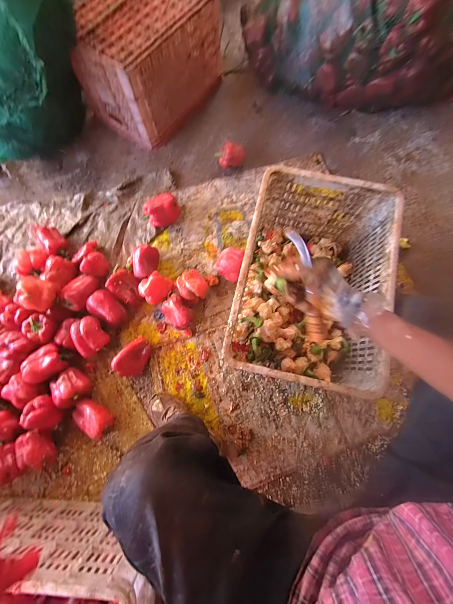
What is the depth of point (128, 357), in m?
0.759
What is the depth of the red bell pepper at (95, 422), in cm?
75.3
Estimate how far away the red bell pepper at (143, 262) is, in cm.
85.1
